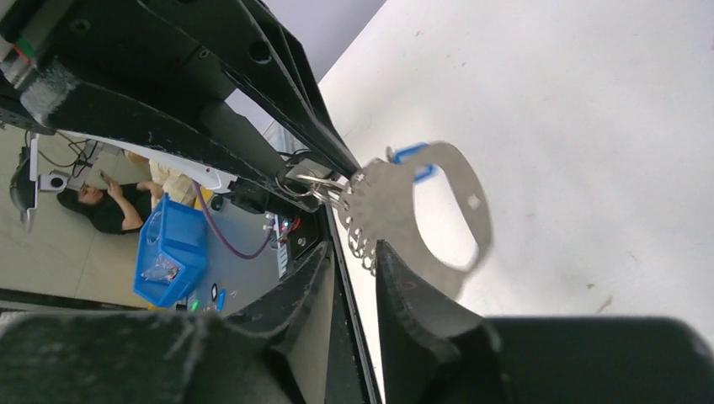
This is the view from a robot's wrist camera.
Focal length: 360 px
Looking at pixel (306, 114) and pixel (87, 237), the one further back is pixel (87, 237).
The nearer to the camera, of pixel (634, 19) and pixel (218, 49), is pixel (218, 49).
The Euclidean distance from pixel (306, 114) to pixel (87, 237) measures 2.89 m.
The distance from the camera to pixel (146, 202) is 2.70 m.
